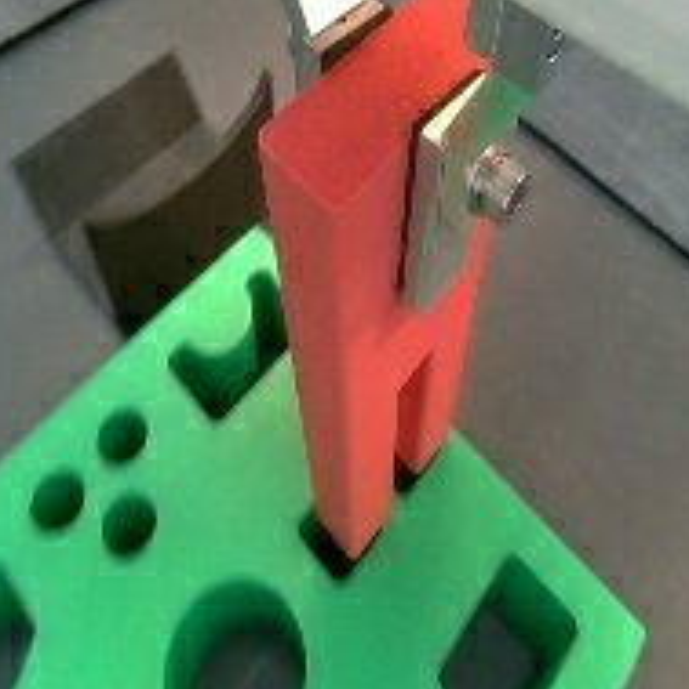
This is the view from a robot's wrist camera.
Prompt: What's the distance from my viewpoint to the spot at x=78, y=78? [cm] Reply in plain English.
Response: Somewhere near 42.8 cm.

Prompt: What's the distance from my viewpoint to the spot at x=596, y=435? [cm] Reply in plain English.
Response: Somewhere near 31.8 cm.

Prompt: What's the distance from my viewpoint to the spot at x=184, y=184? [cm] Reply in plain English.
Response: Somewhere near 30.8 cm.

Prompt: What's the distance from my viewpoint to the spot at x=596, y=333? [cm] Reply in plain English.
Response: Somewhere near 34.8 cm.

